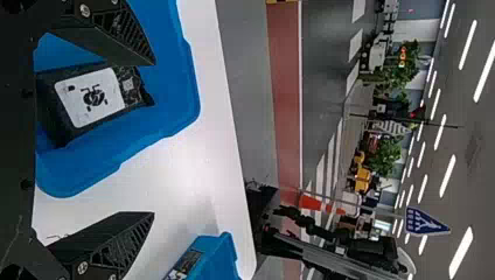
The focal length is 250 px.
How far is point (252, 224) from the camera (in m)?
1.98
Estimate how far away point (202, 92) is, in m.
0.53
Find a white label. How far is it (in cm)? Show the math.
Location: (90, 95)
Edge pixels: (83, 75), (98, 119)
Apparent size = √((98 − 83)² + (119 − 75)²) = 46 px
Physical size ≈ 5.4 cm
Distance from the camera = focal length × physical size / apparent size = 250 × 5.4 / 46 = 29.3 cm
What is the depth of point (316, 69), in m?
4.03
